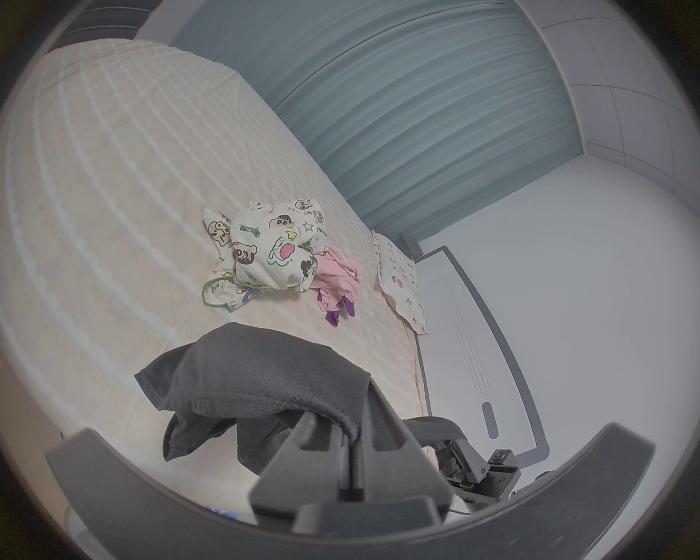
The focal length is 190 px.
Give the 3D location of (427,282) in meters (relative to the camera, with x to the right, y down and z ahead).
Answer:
(0.558, 0.017, 1.285)

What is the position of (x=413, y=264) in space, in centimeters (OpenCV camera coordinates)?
(51.9, -12.3, 146.0)

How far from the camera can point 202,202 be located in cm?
29.9

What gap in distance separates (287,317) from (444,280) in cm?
113.8

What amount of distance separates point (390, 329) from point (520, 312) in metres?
0.69

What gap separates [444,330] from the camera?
958 millimetres

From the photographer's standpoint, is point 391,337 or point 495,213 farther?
point 495,213

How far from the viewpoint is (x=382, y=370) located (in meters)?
0.59

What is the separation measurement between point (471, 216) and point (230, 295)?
1925 millimetres

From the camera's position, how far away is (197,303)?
0.756 ft

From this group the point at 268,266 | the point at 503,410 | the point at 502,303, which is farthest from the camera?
the point at 502,303

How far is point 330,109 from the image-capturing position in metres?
1.14

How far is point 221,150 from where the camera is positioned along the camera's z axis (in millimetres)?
392

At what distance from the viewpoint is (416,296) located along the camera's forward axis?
110.1 centimetres

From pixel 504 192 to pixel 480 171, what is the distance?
1.173ft

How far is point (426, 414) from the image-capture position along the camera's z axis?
2.280ft

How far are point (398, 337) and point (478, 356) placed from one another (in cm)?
39.9

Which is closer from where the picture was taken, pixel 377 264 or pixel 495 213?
pixel 377 264

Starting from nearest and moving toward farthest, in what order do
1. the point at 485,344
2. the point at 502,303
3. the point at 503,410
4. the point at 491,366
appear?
the point at 503,410 < the point at 491,366 < the point at 485,344 < the point at 502,303

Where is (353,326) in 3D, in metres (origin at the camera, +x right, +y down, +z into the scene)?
(0.014, 0.141, 0.568)

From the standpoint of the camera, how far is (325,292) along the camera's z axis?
1.626 ft

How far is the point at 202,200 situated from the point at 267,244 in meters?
0.19

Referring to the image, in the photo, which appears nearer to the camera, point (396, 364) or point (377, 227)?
point (396, 364)
